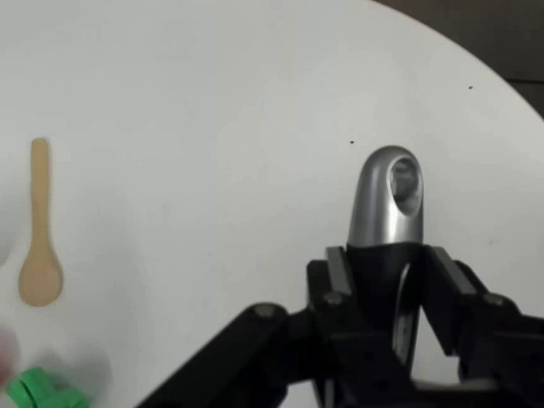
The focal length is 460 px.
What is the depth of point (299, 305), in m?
0.411
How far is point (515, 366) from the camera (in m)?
0.095
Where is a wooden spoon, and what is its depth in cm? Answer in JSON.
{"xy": [41, 272], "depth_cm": 36.0}
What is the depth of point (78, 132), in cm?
36.4
